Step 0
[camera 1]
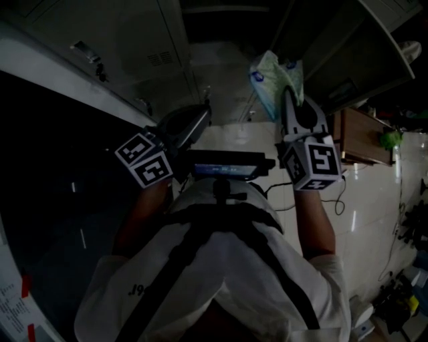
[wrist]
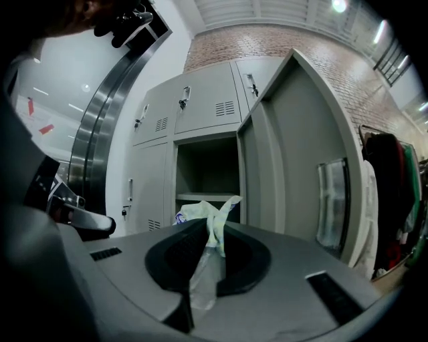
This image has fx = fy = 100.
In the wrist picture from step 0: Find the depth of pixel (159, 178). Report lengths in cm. Around 36.6 cm.
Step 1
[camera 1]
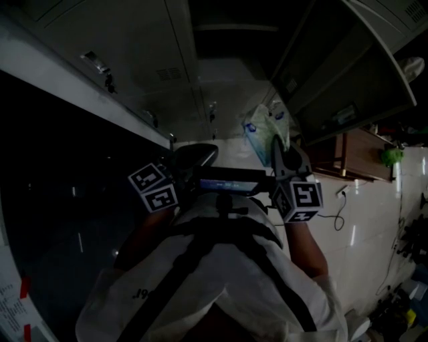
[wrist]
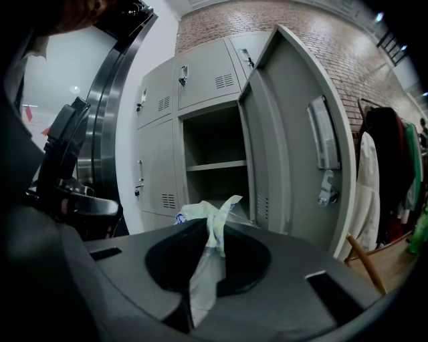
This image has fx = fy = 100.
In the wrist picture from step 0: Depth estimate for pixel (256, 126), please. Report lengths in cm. Roughly 19.6 cm from the viewpoint.
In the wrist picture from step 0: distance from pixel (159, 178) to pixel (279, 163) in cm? Around 38.7 cm, point to point.
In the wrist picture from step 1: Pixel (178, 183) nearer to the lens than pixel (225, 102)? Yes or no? no
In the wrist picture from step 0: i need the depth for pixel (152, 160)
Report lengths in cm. Approximately 39.2 cm.
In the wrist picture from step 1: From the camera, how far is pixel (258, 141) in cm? About 24.8 cm from the camera.
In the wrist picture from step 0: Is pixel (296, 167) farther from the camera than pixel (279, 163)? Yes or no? no
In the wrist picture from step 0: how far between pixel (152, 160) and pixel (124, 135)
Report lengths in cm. Just about 30.6 cm.
